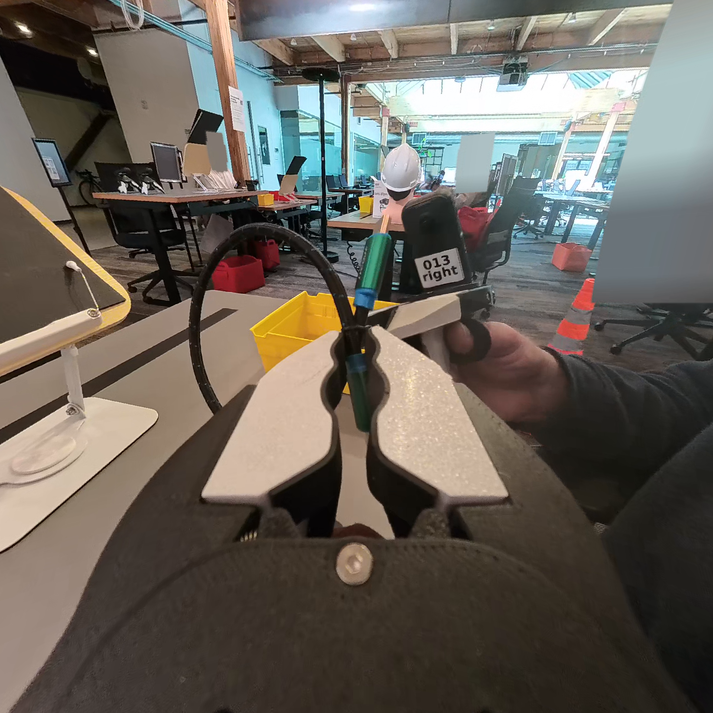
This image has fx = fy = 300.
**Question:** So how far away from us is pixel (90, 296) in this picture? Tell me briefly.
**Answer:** I'd say 0.40 metres.

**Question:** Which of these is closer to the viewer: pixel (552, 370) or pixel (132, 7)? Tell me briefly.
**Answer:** Should be pixel (552, 370).

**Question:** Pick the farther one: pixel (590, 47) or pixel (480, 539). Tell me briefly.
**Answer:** That's pixel (590, 47).

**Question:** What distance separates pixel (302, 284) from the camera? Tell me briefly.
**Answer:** Looks like 3.21 metres.

